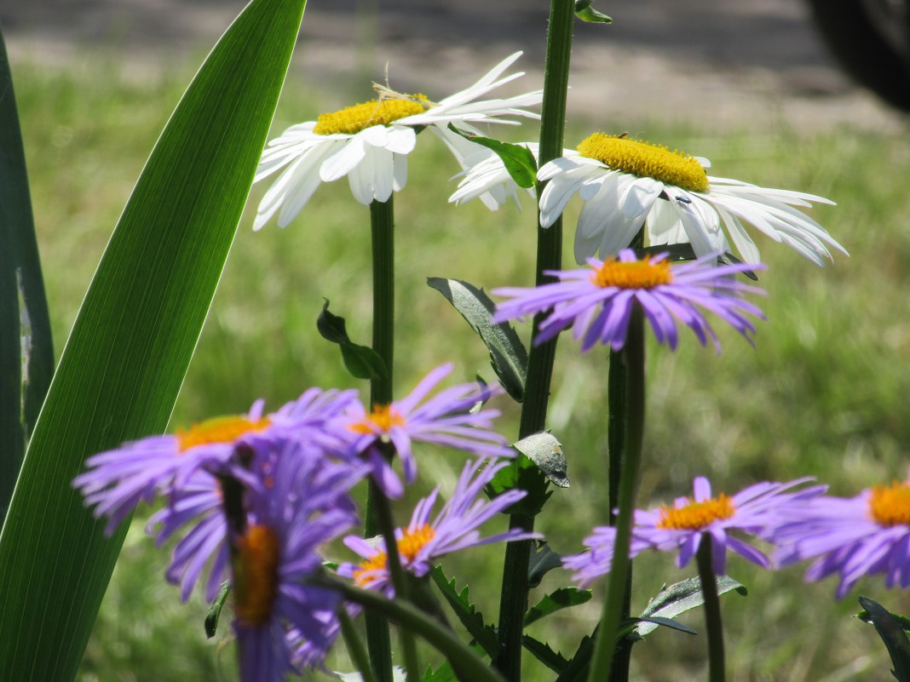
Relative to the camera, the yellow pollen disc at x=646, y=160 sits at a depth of 347 mm.
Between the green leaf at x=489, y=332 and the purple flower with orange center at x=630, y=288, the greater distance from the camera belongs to the green leaf.
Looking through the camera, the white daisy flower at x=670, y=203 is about 352 mm away.
